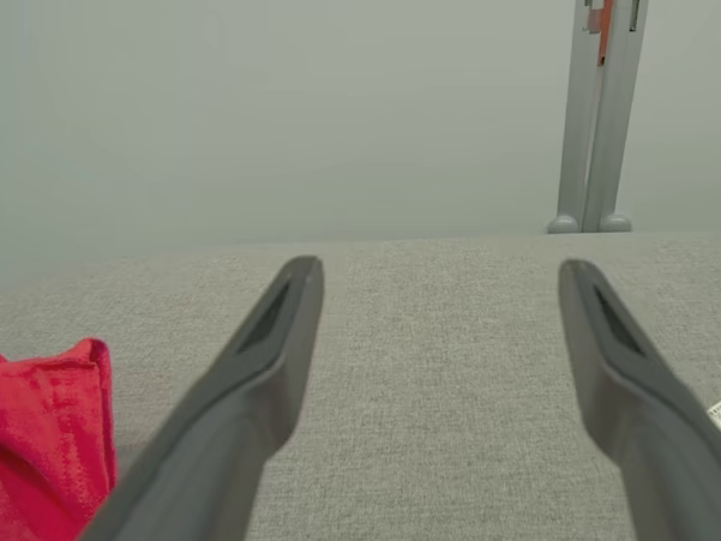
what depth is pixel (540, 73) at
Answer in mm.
635 millimetres

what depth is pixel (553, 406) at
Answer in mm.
265 millimetres

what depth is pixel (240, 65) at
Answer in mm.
658 millimetres

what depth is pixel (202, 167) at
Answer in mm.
724 millimetres

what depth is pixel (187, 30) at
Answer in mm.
642 millimetres

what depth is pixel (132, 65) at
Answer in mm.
666 millimetres

